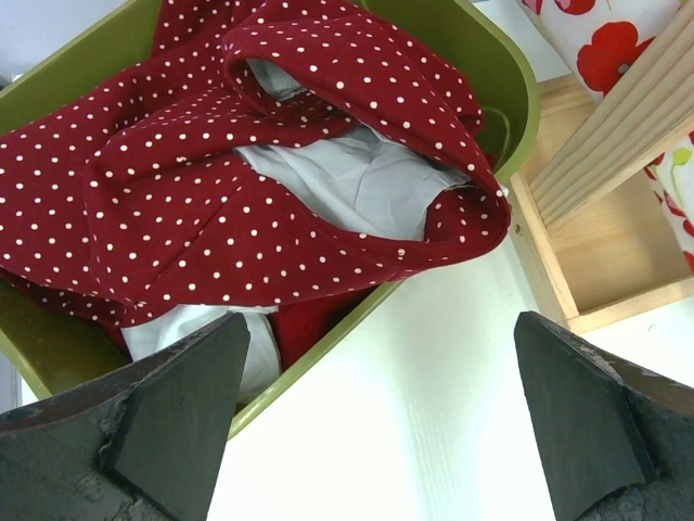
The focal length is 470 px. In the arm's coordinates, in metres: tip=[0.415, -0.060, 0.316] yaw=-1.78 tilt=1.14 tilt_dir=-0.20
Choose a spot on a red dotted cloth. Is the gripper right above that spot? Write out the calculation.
Red dotted cloth: at (110, 206)
Going straight down, the gripper lands at: (386, 363)
Offset right in the picture ≈ -0.132 m
Offset up in the picture ≈ 0.064 m
Picture right, in the arm's axes = (cos(yaw), sin(yaw)) = (cos(-1.78), sin(-1.78)) = (-0.208, -0.978)
Picture up, in the arm's axes = (-sin(yaw), cos(yaw)) = (0.978, -0.208)
Move = offset right × picture right + offset up × picture up = -0.132 × (-0.208, -0.978) + 0.064 × (0.978, -0.208) = (0.090, 0.116) m
Target = tip + move = (0.415, -0.060) + (0.090, 0.116) = (0.505, 0.056) m
Distance to move = √(0.090² + 0.116²) = 0.147 m
Lined up (within 0.02 m)? 0.147 ≥ 0.02, so no
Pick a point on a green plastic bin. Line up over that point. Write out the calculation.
Green plastic bin: at (62, 352)
Going straight down, the gripper lands at: (386, 363)
Offset right in the picture ≈ -0.215 m
Offset up in the picture ≈ 0.001 m
Picture right, in the arm's axes = (cos(yaw), sin(yaw)) = (cos(-1.78), sin(-1.78)) = (-0.208, -0.978)
Picture up, in the arm's axes = (-sin(yaw), cos(yaw)) = (0.978, -0.208)
Move = offset right × picture right + offset up × picture up = -0.215 × (-0.208, -0.978) + 0.001 × (0.978, -0.208) = (0.046, 0.210) m
Target = tip + move = (0.415, -0.060) + (0.046, 0.210) = (0.461, 0.150) m
Distance to move = √(0.046² + 0.210²) = 0.215 m
Lined up before moving (within 0.02 m)? 0.215 ≥ 0.02, so no
